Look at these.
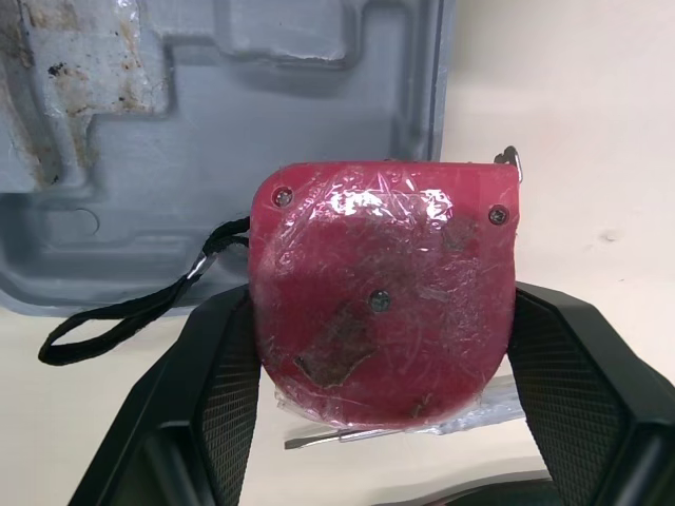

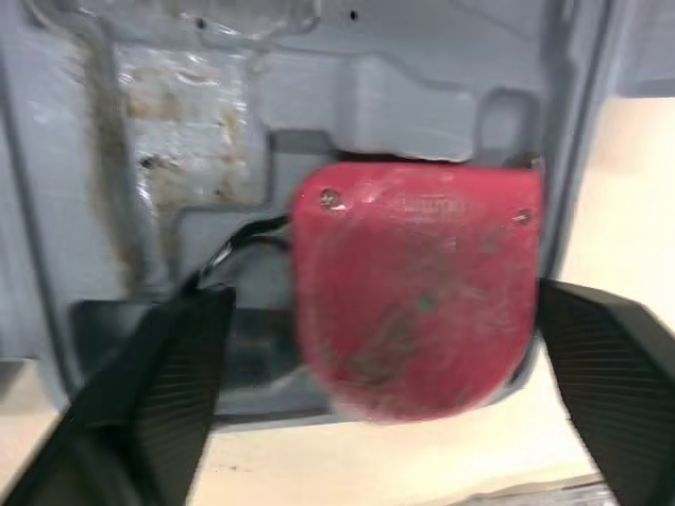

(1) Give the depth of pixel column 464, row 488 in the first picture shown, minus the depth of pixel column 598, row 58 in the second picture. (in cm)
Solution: 9.9cm
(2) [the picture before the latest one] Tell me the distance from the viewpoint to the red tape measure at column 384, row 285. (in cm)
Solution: 8.6cm
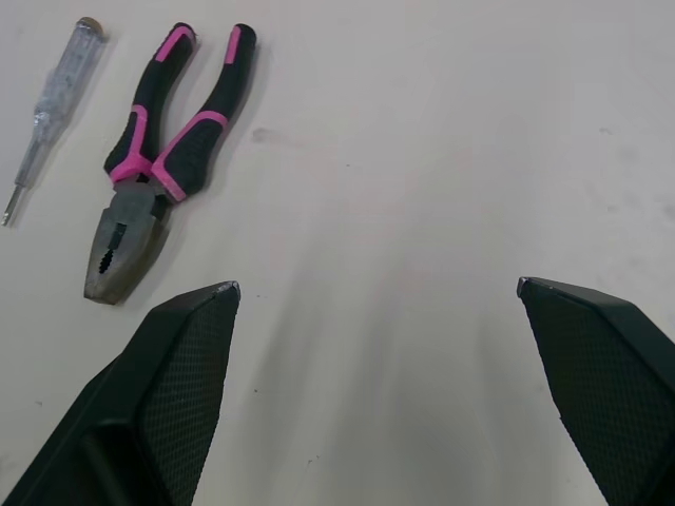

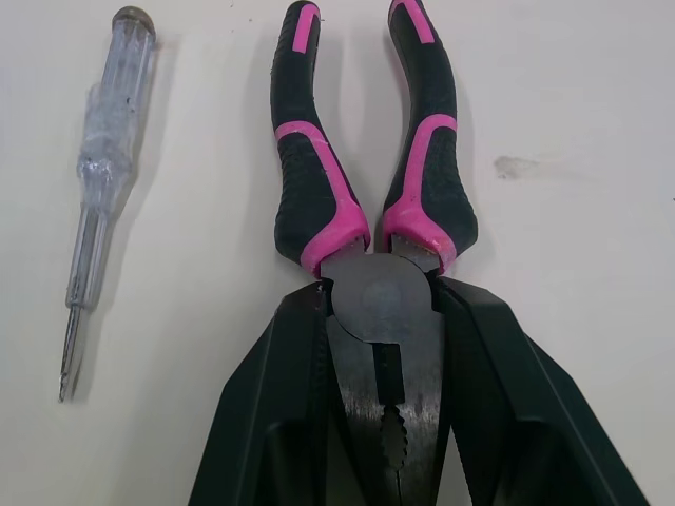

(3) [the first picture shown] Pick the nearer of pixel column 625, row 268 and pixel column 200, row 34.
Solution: Pixel column 200, row 34
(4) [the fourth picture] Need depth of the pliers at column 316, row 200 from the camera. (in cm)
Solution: 9.7cm
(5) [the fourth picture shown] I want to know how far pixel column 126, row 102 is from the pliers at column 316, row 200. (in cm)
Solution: 8.2cm
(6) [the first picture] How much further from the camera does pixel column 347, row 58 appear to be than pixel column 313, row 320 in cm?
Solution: 2.5cm
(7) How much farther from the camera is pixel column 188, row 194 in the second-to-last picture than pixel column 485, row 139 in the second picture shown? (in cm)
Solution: 8.2cm
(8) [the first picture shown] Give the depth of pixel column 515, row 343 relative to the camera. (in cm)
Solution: 9.3cm
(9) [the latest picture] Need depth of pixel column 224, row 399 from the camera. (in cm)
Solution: 6.3cm
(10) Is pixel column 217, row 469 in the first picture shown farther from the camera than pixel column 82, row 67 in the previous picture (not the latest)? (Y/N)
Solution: N
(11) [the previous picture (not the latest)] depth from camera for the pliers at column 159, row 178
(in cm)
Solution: 17.7cm
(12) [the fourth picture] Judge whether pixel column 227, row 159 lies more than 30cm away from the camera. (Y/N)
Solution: N
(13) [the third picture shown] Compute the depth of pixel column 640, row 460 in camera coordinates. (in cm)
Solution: 6.3cm
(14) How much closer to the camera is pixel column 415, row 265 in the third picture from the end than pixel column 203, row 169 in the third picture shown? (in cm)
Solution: 9.9cm
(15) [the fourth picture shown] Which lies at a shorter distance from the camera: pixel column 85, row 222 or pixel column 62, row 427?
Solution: Pixel column 62, row 427
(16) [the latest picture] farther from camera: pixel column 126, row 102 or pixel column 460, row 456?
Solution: Pixel column 126, row 102
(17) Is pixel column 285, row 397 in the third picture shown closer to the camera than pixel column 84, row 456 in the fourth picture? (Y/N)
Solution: N
